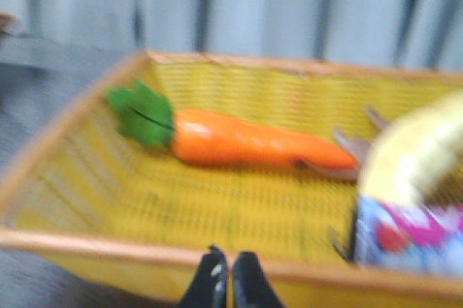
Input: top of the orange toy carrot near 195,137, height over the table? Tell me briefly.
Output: It reaches 58 mm.
